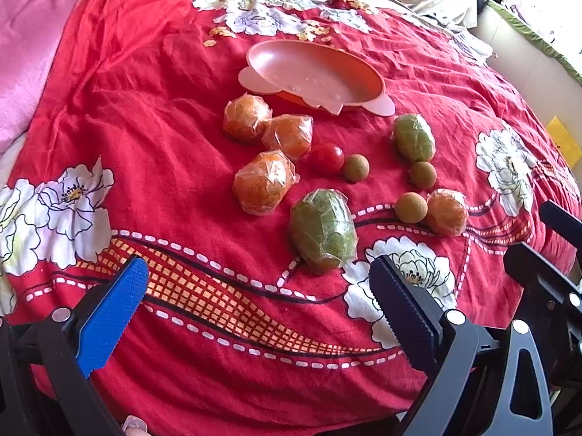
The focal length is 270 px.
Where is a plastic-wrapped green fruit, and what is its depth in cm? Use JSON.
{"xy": [322, 228], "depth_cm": 15.6}
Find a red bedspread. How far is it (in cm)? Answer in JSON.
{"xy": [240, 350], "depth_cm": 13.8}
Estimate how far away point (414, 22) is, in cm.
52.9
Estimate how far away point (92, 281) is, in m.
0.148
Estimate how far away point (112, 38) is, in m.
0.286
